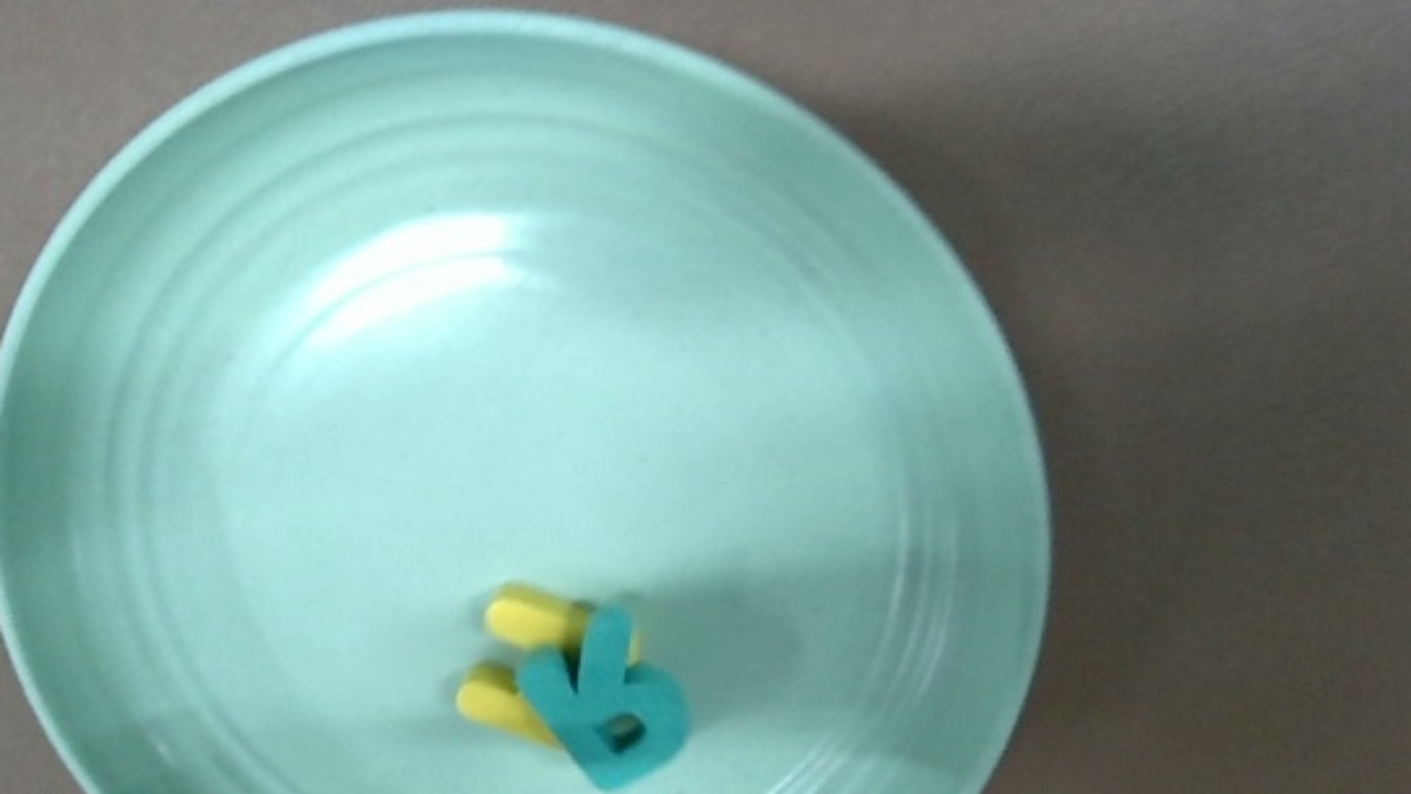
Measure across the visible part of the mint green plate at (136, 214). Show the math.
Actual size ≈ 19.5 cm
Opposite edges: (42, 256), (990, 769)
Size in pixels = √((990 − 42)² + (769 − 256)²) = 1078 px
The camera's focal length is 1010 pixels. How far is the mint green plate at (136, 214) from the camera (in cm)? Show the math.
Depth = focal length × actual size ÷ size in pixels = 1010 × 19.5 ÷ 1078 = 18.3 cm
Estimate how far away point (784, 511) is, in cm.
20.2
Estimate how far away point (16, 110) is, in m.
0.194
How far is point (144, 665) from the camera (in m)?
0.215
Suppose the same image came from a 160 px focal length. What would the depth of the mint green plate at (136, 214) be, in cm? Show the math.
Depth = focal length × actual size ÷ size in pixels = 160 × 19.5 ÷ 1078 = 2.9 cm
